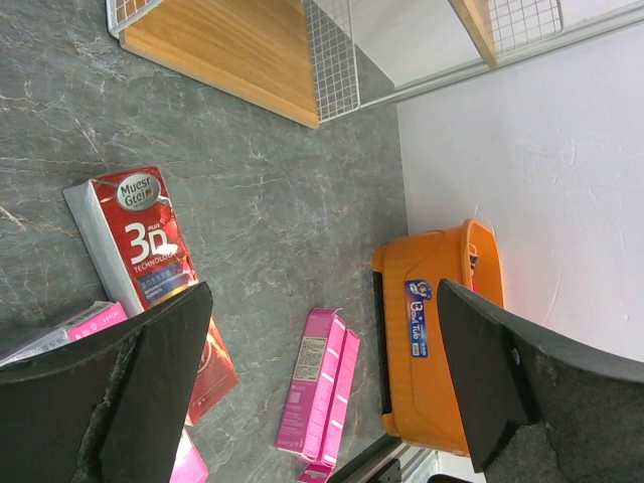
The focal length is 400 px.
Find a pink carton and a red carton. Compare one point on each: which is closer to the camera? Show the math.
Pink carton: at (303, 425), depth ≈ 42.7 cm
Red carton: at (122, 210), depth ≈ 27.7 cm
Compare the depths: 27.7 < 42.7
Closer: red carton
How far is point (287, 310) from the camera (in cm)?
47.5
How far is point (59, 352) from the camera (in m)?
0.085
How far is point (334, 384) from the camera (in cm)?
47.9
